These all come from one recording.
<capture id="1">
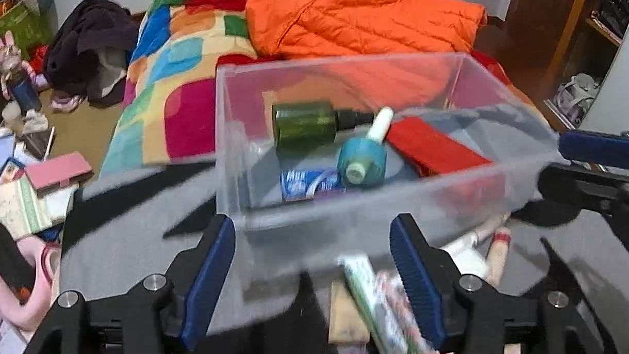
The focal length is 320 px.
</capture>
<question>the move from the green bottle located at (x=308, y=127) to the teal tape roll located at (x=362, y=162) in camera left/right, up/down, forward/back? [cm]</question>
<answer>right: 4.0 centimetres, down: 2.8 centimetres, back: 3.6 centimetres</answer>
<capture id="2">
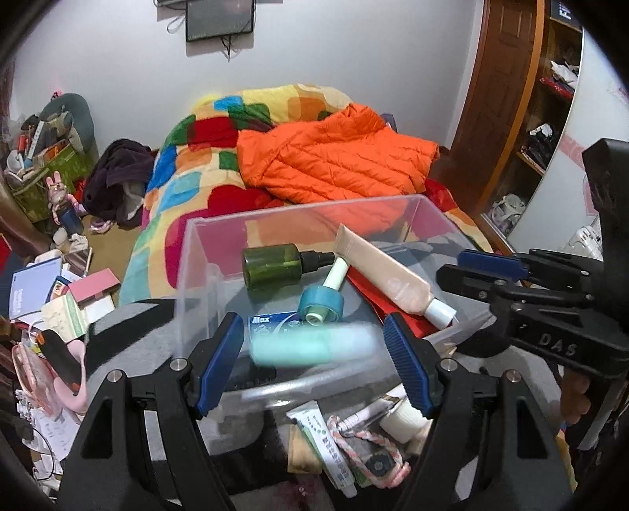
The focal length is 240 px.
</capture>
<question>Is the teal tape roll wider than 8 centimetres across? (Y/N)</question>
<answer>N</answer>
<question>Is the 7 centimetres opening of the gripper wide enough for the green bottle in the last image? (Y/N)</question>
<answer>Y</answer>
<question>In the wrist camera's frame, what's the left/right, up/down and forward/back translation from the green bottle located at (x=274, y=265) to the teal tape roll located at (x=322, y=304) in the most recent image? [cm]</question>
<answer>right: 4.4 centimetres, down: 3.0 centimetres, back: 3.1 centimetres</answer>
